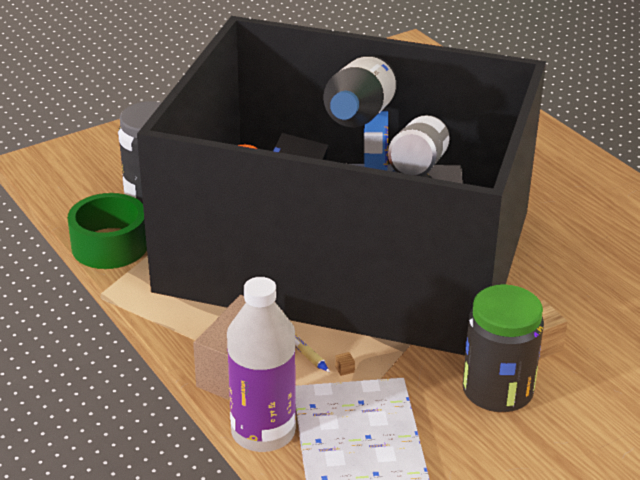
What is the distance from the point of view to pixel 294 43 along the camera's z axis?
160.3cm

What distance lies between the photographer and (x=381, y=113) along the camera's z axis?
61.64 inches

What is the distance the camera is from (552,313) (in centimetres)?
142.6

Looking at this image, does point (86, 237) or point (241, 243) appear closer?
point (241, 243)

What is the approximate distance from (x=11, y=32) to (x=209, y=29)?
586 mm

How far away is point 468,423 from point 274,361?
0.782 feet

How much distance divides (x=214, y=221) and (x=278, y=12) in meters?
2.586

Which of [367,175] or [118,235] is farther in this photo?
[118,235]

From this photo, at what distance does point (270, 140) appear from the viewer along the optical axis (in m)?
1.699

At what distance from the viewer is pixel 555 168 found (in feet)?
5.726

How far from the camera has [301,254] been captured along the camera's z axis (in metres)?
1.416

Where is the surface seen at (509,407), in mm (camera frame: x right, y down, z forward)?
(200, 177, 1348)

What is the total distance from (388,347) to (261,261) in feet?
0.567

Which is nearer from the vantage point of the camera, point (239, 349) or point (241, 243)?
point (239, 349)

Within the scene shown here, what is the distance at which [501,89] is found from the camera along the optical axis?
155.5 centimetres

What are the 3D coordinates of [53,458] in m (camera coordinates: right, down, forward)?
(-0.500, 0.410, 2.400)

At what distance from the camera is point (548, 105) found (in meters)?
3.478
